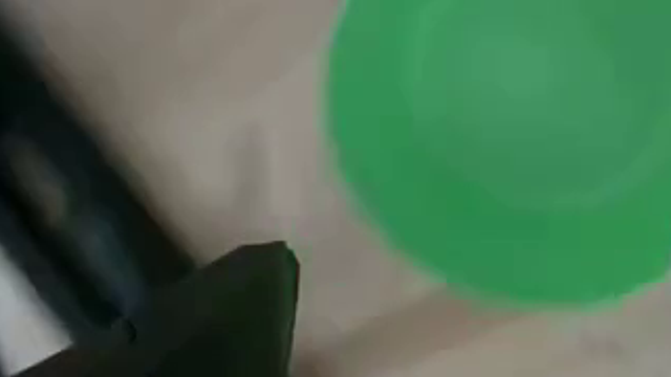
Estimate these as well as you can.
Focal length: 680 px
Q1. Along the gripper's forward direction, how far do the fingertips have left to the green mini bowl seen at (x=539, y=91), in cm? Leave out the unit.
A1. 13.1

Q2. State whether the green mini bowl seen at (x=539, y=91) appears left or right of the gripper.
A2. right

